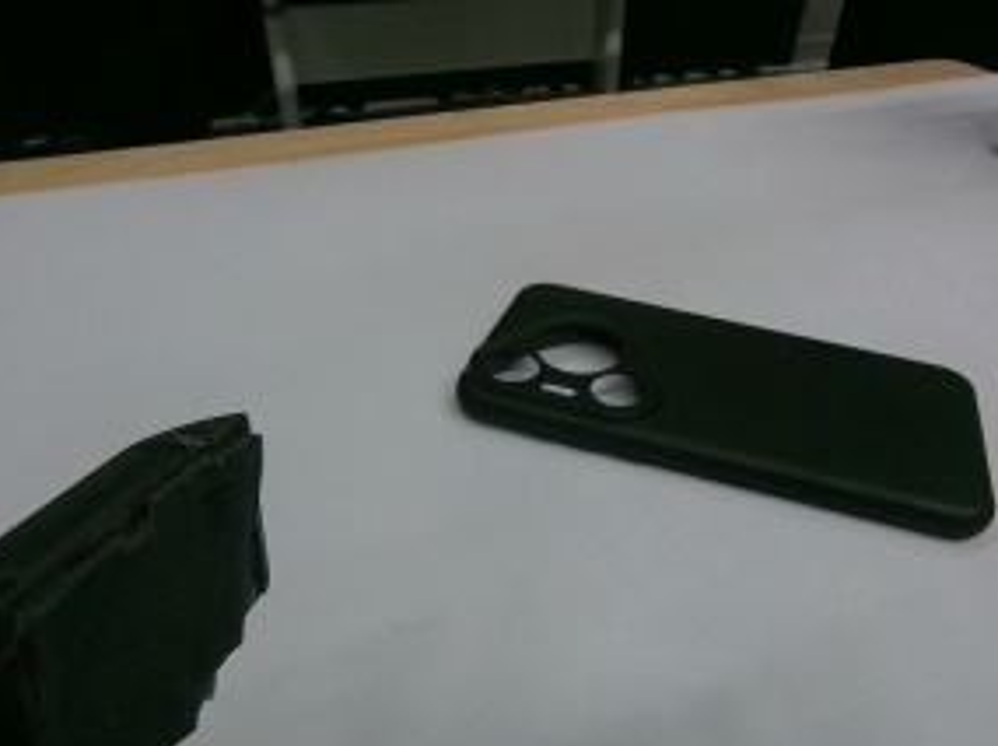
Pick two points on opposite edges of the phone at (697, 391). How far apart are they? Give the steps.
True size: about 16.0 cm
Edge pixels: (487, 340), (987, 463)
Size in pixels = sqrt((987 - 487)^2 + (463 - 340)^2) = 515 px
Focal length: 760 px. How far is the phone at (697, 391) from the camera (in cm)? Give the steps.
Distance from the camera = focal length * true size / size in pixels = 760 * 16.0 / 515 = 23.6 cm
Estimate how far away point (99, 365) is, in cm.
25.5
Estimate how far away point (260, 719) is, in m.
0.17
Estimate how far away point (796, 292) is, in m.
0.32
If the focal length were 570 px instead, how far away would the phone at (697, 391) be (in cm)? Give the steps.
Distance from the camera = focal length * true size / size in pixels = 570 * 16.0 / 515 = 17.7 cm
